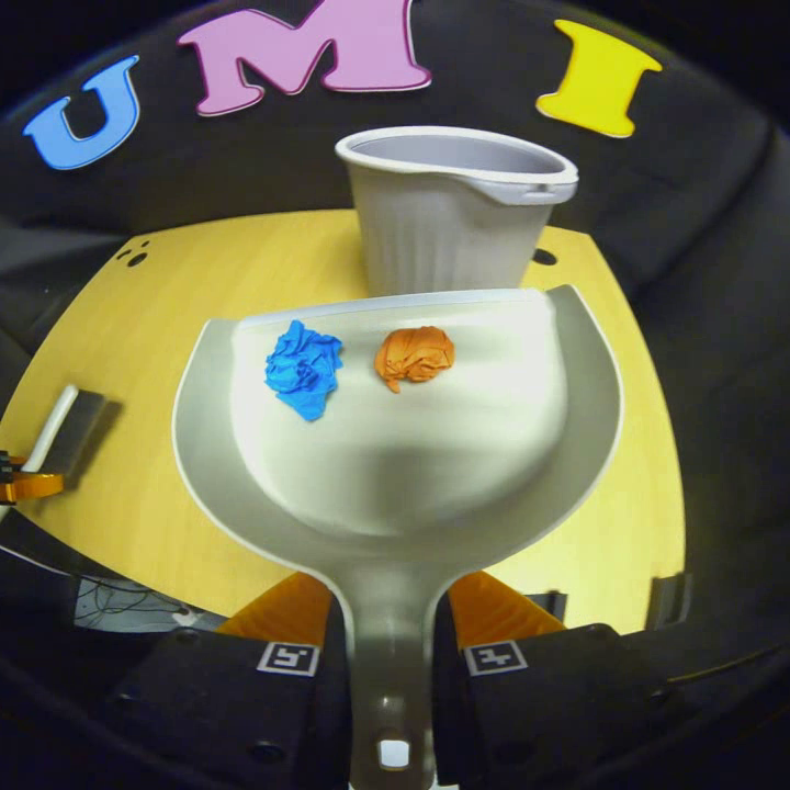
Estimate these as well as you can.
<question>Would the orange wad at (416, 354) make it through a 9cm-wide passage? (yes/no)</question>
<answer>yes</answer>
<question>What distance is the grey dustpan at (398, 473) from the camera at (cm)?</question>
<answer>14.9cm</answer>
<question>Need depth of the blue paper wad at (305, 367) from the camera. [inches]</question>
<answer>6.4in</answer>
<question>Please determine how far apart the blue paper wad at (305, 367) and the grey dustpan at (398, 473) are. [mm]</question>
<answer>71mm</answer>
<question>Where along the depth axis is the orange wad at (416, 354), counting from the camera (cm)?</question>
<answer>15.4cm</answer>
